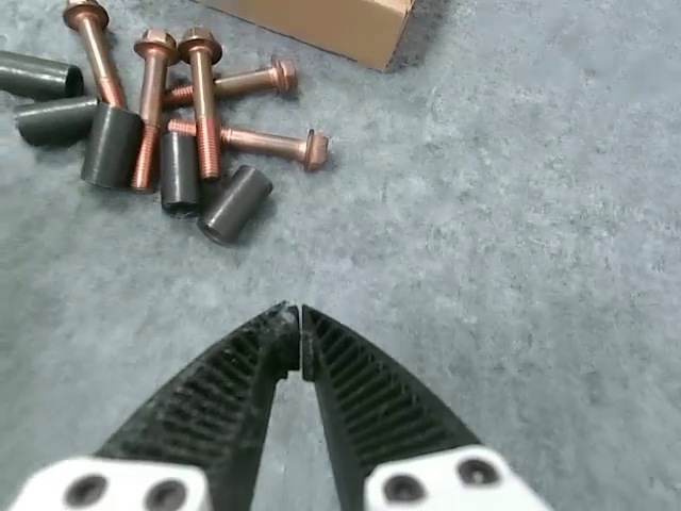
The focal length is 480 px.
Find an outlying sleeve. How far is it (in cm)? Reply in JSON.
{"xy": [235, 203], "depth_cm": 20.3}
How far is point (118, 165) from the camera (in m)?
0.201
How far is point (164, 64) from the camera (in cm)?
21.7
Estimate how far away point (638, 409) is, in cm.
21.7
